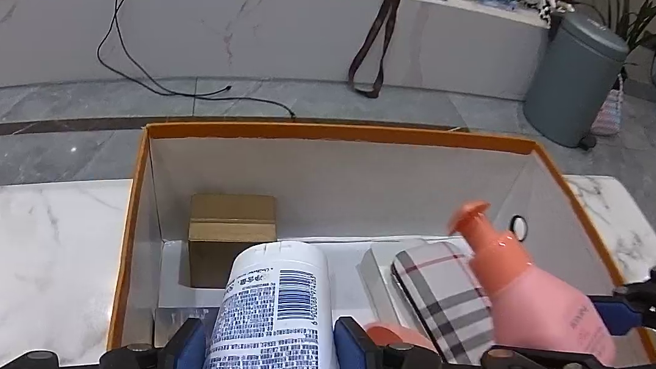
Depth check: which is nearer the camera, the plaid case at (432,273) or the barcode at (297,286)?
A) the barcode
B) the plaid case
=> A
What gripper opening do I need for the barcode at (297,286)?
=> 12 mm
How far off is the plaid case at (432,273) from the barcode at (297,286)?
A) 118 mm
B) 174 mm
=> B
